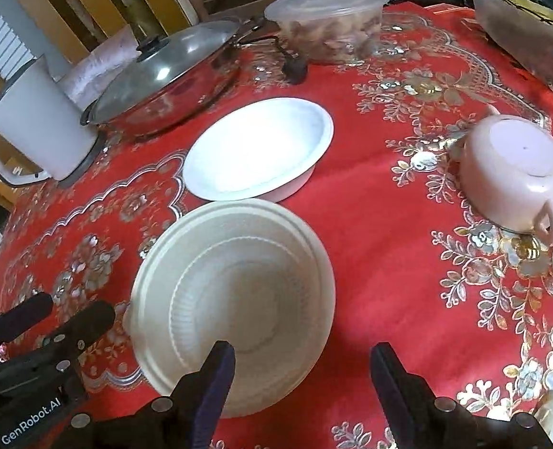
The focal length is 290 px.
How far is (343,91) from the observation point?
0.316 metres

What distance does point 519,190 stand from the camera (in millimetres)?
149

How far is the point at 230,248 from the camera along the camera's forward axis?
23.0 centimetres

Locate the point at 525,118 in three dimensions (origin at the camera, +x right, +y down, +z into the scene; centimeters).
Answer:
(26.3, -13.2, 22.0)

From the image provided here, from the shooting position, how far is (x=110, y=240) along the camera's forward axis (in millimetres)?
321

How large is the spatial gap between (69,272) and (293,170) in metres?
0.338

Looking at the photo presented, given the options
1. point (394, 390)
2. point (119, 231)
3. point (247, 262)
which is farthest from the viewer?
point (119, 231)

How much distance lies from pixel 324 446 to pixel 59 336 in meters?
0.168

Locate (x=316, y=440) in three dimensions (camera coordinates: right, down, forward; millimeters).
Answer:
(24, 137, 151)

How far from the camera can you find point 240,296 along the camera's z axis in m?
0.220

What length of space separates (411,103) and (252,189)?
205mm

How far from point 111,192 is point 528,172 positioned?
46.8 centimetres

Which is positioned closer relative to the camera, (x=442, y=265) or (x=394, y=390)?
(x=394, y=390)

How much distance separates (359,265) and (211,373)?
143mm

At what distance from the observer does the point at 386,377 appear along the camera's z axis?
0.283 feet

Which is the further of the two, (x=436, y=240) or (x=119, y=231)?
(x=119, y=231)

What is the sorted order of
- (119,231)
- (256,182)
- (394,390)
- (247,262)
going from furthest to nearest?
(119,231)
(256,182)
(247,262)
(394,390)

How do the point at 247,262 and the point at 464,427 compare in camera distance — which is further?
the point at 247,262

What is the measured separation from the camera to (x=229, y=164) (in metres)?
0.274

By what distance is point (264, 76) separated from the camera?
0.389 m

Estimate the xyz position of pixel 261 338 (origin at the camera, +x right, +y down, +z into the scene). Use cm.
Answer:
(-1.2, 8.1, 19.9)

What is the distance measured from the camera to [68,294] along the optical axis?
0.307 metres

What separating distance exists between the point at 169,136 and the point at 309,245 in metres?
0.307
